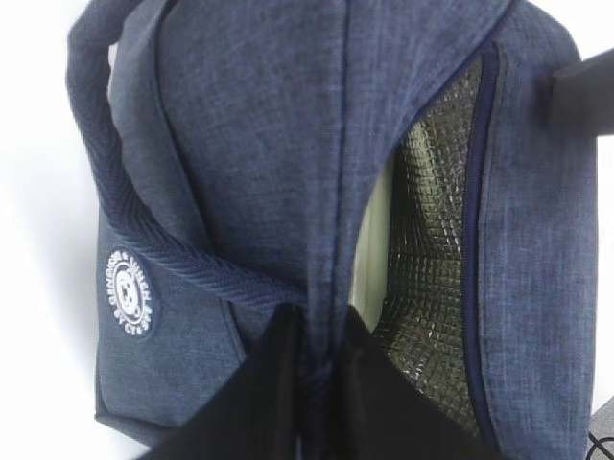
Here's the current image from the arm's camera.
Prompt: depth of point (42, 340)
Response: approximately 0.212 m

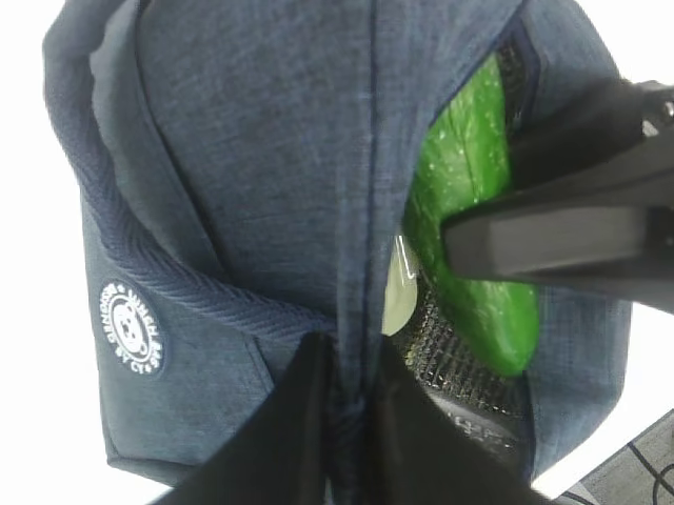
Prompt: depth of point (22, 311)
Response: approximately 0.229 m

